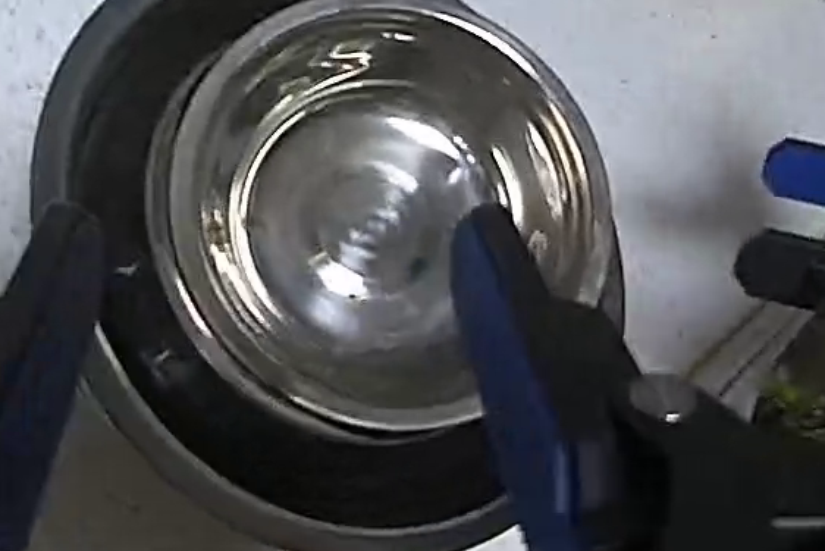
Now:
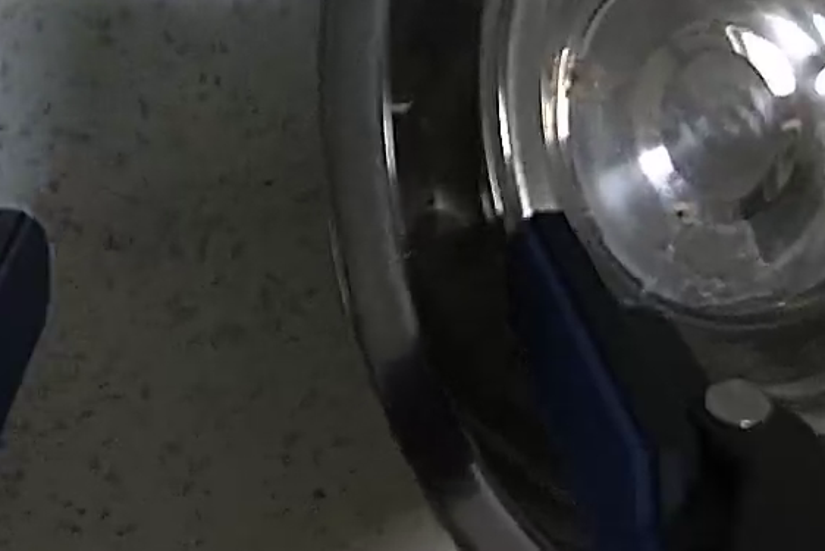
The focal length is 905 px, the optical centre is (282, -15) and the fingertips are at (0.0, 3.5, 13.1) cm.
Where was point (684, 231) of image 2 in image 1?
[361, 306]
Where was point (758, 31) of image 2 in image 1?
[384, 158]
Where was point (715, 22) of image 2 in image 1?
[350, 161]
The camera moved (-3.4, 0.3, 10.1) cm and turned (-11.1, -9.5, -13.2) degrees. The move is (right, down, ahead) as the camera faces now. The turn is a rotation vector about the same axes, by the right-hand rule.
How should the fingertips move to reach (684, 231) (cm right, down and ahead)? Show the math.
Match in image 1: (361, 306)
Lens distortion: too large to triangulate
Depth: about 17.0 cm
Right of the camera: about 8.4 cm
Down from the camera: about 5.1 cm
Offset = (right, down, depth) - fingertips = (8.4, 5.1, 17.0) - (0.0, 3.5, 13.1) = (8.4, 1.6, 3.9) cm
Between the fingers? no
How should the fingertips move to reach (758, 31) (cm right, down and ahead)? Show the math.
Match in image 1: (384, 158)
Lens distortion: too large to triangulate
Depth: about 18.2 cm
Right of the camera: about 10.6 cm
Down from the camera: about 1.0 cm
Offset = (right, down, depth) - fingertips = (10.6, 1.0, 18.2) - (0.0, 3.5, 13.1) = (10.6, -2.5, 5.1) cm
Between the fingers? no
